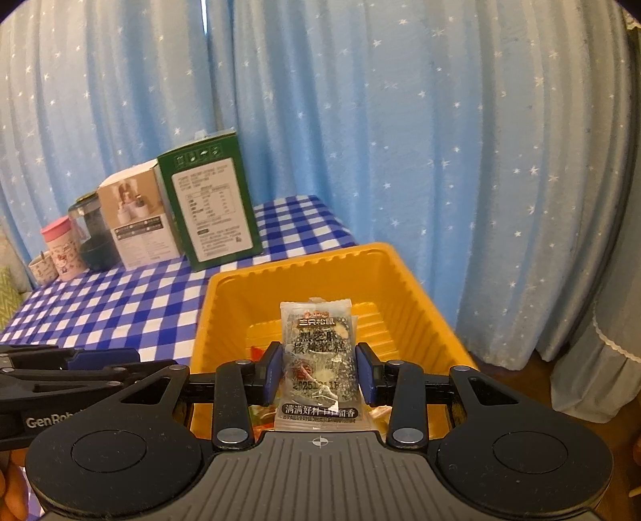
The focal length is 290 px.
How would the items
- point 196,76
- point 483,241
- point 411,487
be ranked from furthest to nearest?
point 483,241 → point 196,76 → point 411,487

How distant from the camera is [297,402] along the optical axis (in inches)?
4.79

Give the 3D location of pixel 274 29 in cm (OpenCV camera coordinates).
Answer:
(-10.1, -56.1, 50.3)

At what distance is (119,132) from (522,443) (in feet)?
3.10

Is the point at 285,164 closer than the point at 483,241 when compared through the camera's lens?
Yes

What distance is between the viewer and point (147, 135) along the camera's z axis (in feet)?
2.22

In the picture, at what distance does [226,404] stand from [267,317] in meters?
0.28

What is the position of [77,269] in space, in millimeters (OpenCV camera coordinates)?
(-566, -17, 539)

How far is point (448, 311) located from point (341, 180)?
627 millimetres

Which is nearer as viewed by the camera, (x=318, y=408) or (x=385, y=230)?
(x=318, y=408)

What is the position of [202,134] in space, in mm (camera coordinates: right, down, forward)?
(-213, -262, 479)

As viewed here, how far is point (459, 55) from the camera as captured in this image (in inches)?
21.06

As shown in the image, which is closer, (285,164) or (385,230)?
(285,164)

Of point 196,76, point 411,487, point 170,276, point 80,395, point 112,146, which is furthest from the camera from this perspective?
point 112,146

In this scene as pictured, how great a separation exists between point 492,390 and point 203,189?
43.1 centimetres

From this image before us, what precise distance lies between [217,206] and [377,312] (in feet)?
0.91

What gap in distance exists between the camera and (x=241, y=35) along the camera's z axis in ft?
1.68

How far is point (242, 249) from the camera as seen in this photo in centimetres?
47.2

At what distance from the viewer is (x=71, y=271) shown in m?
0.53

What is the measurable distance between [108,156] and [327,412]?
0.93m

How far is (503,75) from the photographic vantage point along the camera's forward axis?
51.1 centimetres

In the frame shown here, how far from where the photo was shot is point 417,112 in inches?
24.31

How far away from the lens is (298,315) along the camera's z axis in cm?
14.7
